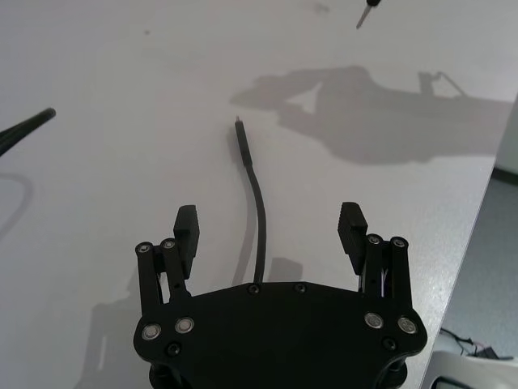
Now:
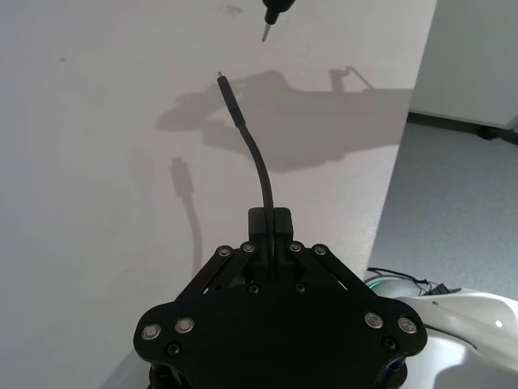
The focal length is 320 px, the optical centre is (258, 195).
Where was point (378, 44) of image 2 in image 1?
[474, 54]
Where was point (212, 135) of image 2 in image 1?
[288, 118]
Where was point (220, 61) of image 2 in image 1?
[303, 52]
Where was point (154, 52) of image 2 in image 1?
[238, 36]
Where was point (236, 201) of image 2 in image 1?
[307, 185]
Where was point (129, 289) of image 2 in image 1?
hidden
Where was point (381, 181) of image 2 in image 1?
[472, 190]
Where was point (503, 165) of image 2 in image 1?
out of view
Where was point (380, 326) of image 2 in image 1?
on the gripper
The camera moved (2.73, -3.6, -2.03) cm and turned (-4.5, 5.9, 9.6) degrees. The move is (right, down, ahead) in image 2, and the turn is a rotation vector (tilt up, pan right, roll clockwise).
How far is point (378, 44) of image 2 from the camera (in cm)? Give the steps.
In image 1: (474, 54)
Lens distortion: small
Corrected for the turn = (474, 54) rotated by (4.5, -5.9, -9.6) degrees = (409, 1)
Disparity in y = 1 - 44 = -43 px
Pixels from centre = 1 - 195 = -194 px
Depth = (focal length * move down - pixels from centre * move ahead) / disparity = (320 * (-3.6) - (-194) * (-2.03)) / (-43) = (-1152 - 393.82) / (-43) = -1545.82 / (-43) = 35.9 cm
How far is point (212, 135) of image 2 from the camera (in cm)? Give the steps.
In image 1: (288, 118)
Lens distortion: small
Corrected for the turn = (288, 118) rotated by (4.5, -5.9, -9.6) degrees = (240, 90)
Disparity in y = 90 - 135 = -45 px
Pixels from centre = 90 - 195 = -105 px
Depth = (focal length * move down - pixels from centre * move ahead) / disparity = (320 * (-3.6) - (-105) * (-2.03)) / (-45) = (-1152 - 213.15) / (-45) = -1365.15 / (-45) = 30.3 cm
